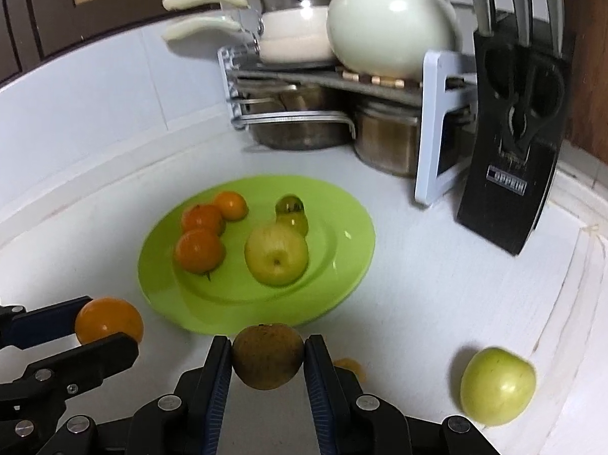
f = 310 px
the green apple at pixel (275, 251) how wide
A: 233 millimetres B: 49 millimetres C: 106 millimetres
B
What's the camera's distance to the black knife block at pixel (519, 137)?
A: 54 millimetres B: 29 millimetres C: 100 millimetres D: 186 millimetres
D
Need depth of the lime green plate from the camera.
A: 383 millimetres B: 248 millimetres C: 593 millimetres D: 160 millimetres
B
Tell me the distance from the viewpoint to the green apple at pixel (275, 251).
A: 130 millimetres B: 229 millimetres
B
